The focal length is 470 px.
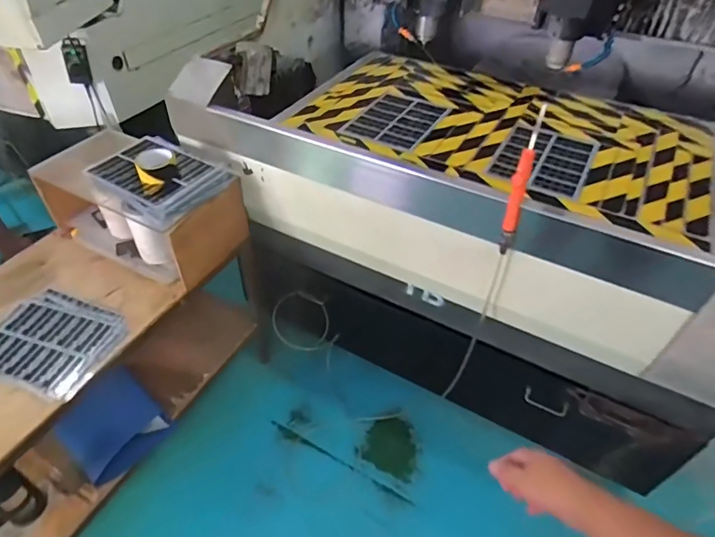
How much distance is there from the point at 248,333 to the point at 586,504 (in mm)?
1147

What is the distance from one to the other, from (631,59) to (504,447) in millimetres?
1482

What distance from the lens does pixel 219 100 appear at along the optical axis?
3.612 feet

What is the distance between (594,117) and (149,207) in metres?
1.15

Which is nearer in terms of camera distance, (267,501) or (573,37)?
(573,37)

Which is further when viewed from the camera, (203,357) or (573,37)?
(203,357)

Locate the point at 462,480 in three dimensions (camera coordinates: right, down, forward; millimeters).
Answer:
(309, 631, 1412)

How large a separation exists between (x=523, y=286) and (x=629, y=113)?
2.224 feet

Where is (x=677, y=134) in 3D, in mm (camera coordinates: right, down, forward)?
(775, -327, 1185)

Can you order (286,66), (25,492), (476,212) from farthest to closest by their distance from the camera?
(286,66)
(25,492)
(476,212)

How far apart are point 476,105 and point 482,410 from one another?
0.87 meters

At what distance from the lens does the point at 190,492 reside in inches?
51.83

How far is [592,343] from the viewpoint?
0.96 metres

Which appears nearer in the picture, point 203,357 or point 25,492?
point 25,492

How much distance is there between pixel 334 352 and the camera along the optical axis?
1604 millimetres

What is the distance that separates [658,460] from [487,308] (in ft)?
2.04

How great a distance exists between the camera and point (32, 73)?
1.55m

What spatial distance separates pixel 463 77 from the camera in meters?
1.42

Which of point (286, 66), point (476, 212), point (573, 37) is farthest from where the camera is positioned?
point (286, 66)

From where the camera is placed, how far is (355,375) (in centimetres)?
160.1

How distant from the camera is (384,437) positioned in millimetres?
1510

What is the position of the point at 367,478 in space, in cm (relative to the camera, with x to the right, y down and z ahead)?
(2.8, 63.5, 141.2)

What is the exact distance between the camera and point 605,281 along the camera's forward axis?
877 millimetres
